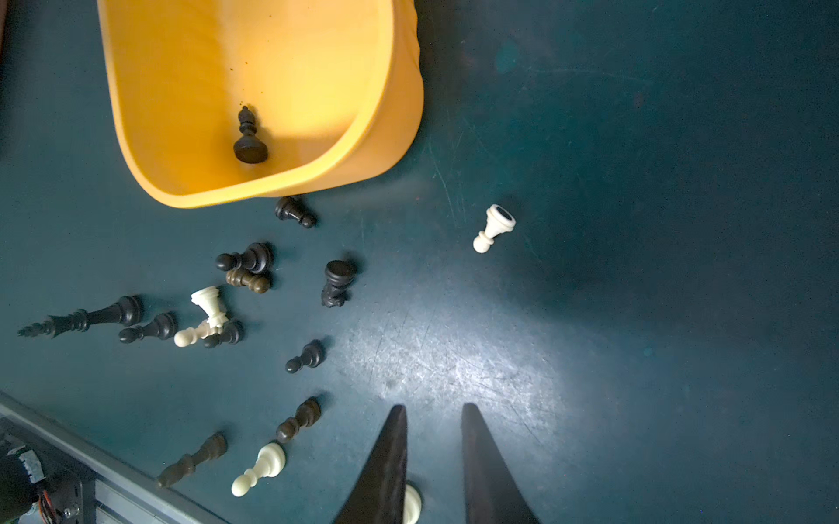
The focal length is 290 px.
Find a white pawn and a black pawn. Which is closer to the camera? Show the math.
White pawn: at (499, 219), depth ≈ 15.2 cm
Black pawn: at (249, 148), depth ≈ 19.5 cm
Compare the depths: 15.2 < 19.5
Closer: white pawn
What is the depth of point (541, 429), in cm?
16.2
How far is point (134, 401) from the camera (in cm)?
28.5
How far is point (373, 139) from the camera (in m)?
0.122
